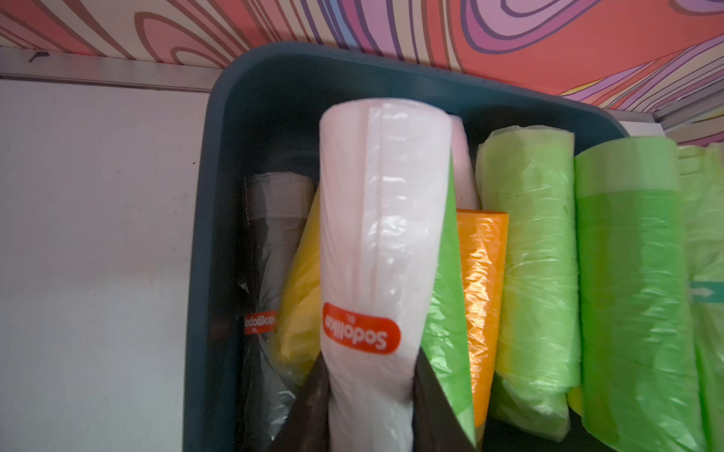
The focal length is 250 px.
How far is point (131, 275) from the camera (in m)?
0.16
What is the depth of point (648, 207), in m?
0.13
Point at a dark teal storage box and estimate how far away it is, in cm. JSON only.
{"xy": [275, 91], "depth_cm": 15.7}
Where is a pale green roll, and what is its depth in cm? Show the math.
Pixel: (524, 165)
Opposite edges: (523, 128), (533, 432)
Size in pixels = sqrt((533 - 523)^2 + (432 - 128)^2) = 304 px
True size: about 19.3 cm
Depth = focal length * true size / size in pixels = 250 * 19.3 / 304 = 15.9 cm
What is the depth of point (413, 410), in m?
0.08
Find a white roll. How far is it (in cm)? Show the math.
Pixel: (385, 138)
Opposite edges: (321, 275), (434, 275)
Size in pixels = 434 - 321 = 113 px
True size: about 3.6 cm
Depth = focal length * true size / size in pixels = 250 * 3.6 / 113 = 8.0 cm
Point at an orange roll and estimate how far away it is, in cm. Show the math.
Pixel: (481, 226)
Opposite edges: (482, 211), (482, 426)
Size in pixels = 426 - 211 = 215 px
True size: about 12.2 cm
Depth = focal length * true size / size in pixels = 250 * 12.2 / 215 = 14.2 cm
